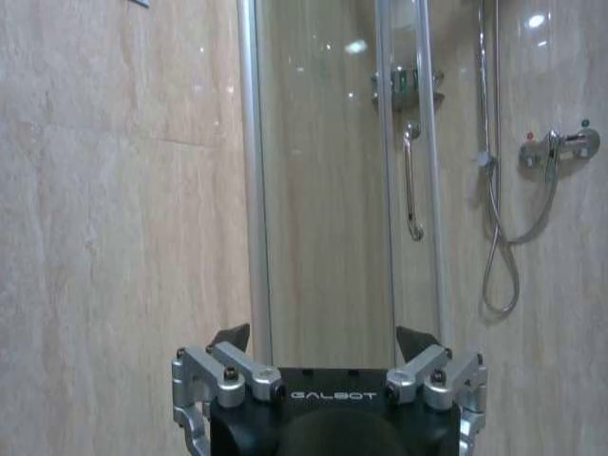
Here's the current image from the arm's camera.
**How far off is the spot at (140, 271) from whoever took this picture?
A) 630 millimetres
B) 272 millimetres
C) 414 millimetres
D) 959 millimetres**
A) 630 millimetres

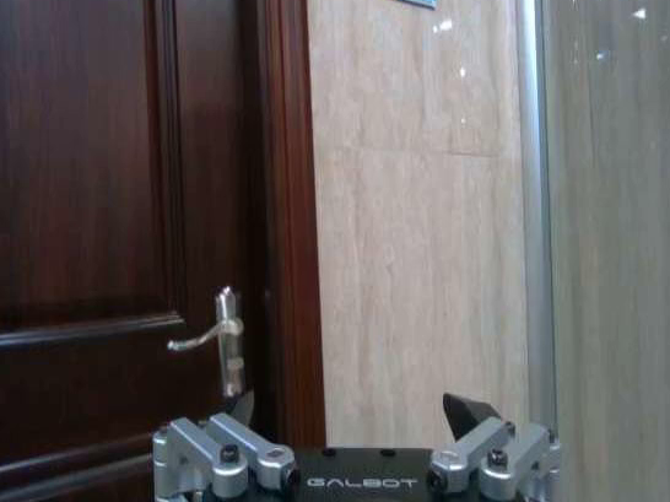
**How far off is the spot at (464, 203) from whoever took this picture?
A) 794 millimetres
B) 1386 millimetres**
A) 794 millimetres

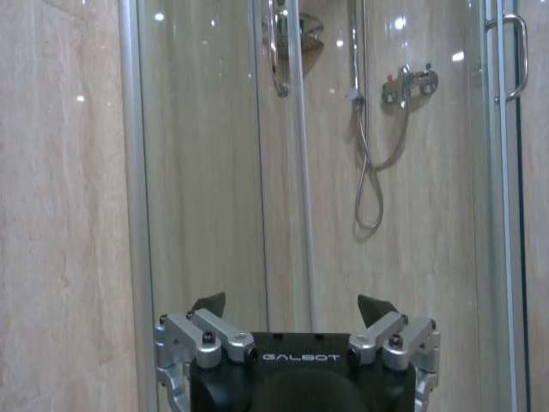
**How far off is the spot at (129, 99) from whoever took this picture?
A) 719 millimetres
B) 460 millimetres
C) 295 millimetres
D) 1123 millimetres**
A) 719 millimetres

